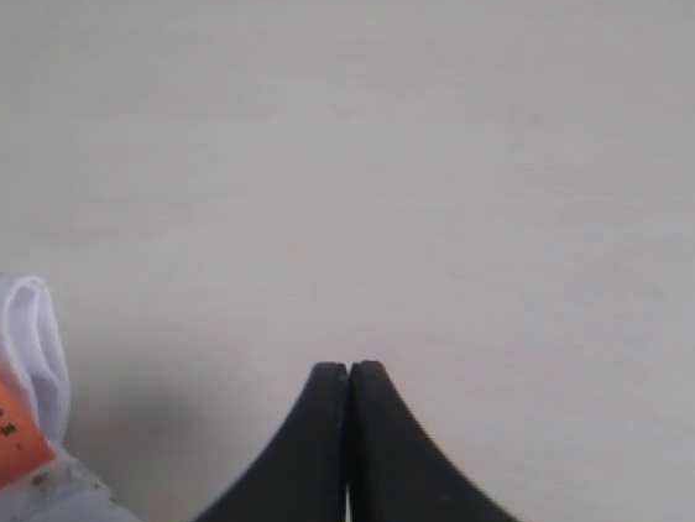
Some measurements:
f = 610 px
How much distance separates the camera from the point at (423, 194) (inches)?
7.0 in.
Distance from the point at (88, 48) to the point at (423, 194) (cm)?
12.2 cm.
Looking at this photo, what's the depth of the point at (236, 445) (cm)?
15.5 cm.
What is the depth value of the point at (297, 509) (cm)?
7.0 cm.
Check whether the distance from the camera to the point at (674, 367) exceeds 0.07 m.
Yes.
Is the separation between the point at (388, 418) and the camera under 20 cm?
Yes.
